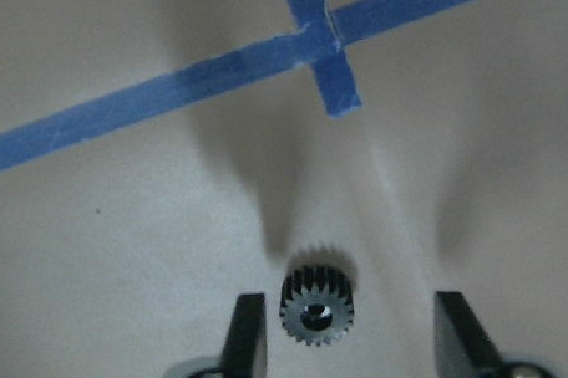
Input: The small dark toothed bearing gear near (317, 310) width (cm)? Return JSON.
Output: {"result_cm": 2.1}
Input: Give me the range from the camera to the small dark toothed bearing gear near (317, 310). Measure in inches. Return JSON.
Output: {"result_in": 6.7}
